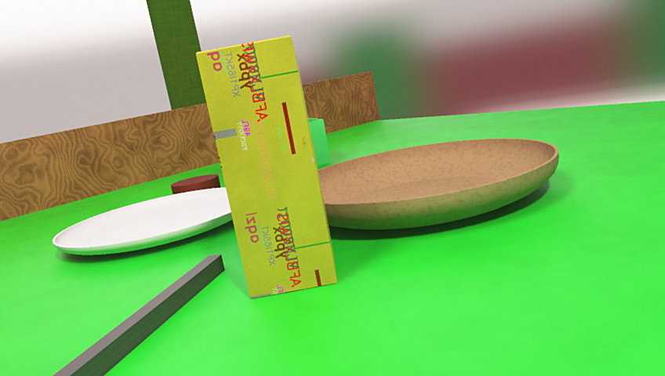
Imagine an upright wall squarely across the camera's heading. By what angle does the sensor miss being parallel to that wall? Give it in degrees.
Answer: 11°.
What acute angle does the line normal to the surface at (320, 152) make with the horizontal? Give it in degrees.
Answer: 0°.
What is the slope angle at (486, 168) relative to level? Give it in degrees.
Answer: 24°.
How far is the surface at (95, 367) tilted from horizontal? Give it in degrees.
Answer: 90°.
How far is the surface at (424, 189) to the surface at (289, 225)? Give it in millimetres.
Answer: 232 mm.
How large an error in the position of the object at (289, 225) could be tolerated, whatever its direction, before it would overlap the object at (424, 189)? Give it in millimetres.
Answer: 17 mm.
